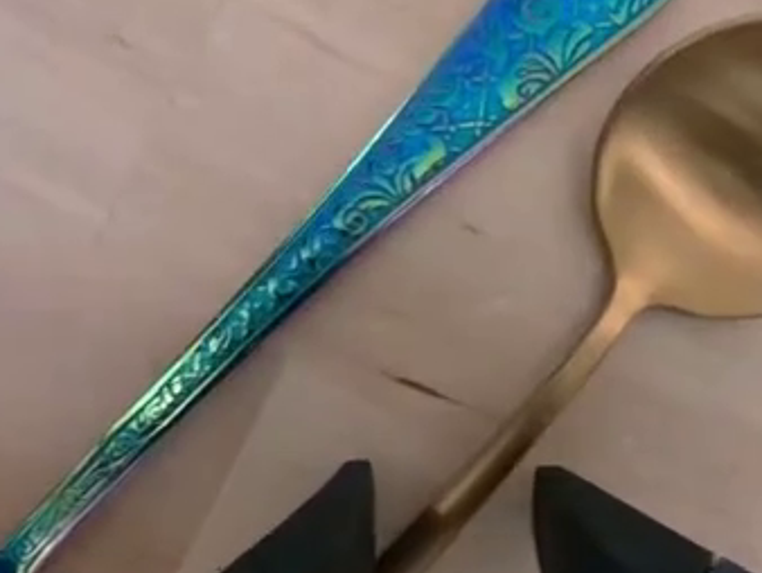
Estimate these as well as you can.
How far left or right, up or down, and forward or back must the fingertips move to reach the iridescent blue-teal spoon at 359,228 (millimetres)? No need to be exact. Answer: 16 left, 38 up, 5 forward
How far left or right, up or down, and forward or back must the fingertips move to reach the gold spoon at 760,156 (millimetres)? No need to be exact. Answer: 38 right, 48 up, 5 forward
